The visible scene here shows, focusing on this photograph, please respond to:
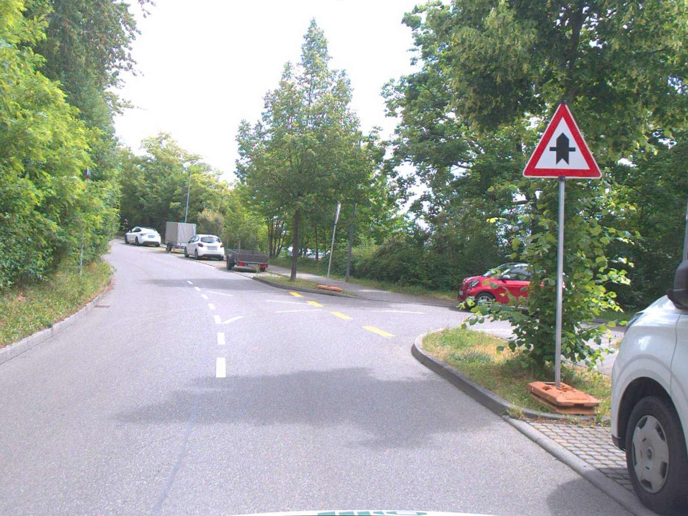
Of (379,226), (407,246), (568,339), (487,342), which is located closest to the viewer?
(568,339)

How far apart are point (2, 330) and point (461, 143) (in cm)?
1830

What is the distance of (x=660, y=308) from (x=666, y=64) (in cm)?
475

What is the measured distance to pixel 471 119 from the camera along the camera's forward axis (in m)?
8.55

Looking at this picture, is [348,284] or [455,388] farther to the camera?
[348,284]

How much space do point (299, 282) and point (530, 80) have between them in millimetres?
18983

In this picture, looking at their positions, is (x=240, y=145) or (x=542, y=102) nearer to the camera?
(x=542, y=102)

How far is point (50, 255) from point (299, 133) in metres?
14.6

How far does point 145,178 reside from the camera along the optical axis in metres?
65.9

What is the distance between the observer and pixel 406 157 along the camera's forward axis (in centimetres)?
2802

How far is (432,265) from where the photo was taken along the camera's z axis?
2601 centimetres

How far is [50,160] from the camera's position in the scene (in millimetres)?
12719

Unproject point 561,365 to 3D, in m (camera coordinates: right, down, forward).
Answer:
(2.62, 1.24, 8.41)

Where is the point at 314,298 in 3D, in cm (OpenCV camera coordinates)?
(-93, 119, 2138)

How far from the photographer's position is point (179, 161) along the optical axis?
66620 mm

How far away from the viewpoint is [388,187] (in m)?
34.4

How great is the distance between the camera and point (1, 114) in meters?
8.14

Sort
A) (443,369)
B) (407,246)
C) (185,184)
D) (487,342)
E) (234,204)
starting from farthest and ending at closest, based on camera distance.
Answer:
(185,184) > (234,204) > (407,246) > (487,342) > (443,369)

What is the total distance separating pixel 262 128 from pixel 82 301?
1343 cm

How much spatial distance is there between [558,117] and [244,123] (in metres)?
20.2

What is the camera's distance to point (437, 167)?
28618 mm

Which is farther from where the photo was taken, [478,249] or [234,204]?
[234,204]

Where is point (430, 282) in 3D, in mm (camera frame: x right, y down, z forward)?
(3250, 872, 26114)
